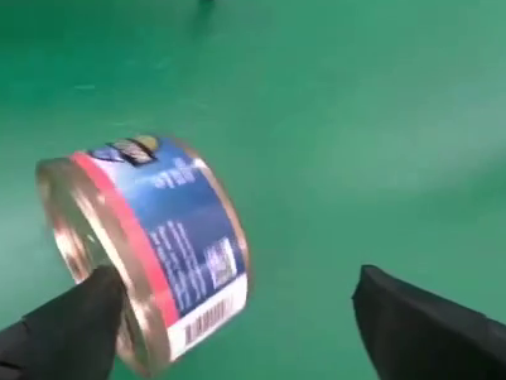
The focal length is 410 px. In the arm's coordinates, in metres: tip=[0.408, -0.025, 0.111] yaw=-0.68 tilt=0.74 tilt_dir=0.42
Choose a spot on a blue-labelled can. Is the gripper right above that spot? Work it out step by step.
Blue-labelled can: at (152, 244)
Where the gripper would land: (211, 295)
Gap right in the picture: about -0.021 m
Gap up in the picture: about 0.013 m
Picture right, in the arm's axes = (cos(yaw), sin(yaw)) = (cos(-0.68), sin(-0.68)) = (0.778, -0.629)
Picture up, in the arm's axes = (-sin(yaw), cos(yaw)) = (0.629, 0.778)
Move = gap right * picture right + gap up * picture up = -0.021 * (0.778, -0.629) + 0.013 * (0.629, 0.778) = (-0.008, 0.023) m
New position = tip + move = (0.408, -0.025) + (-0.008, 0.023) = (0.400, -0.002) m
Length of the move = sqrt((-0.008)^2 + 0.023^2) = 0.024 m
Lined up (within 0.02 m)? 0.024 >= 0.02, so no
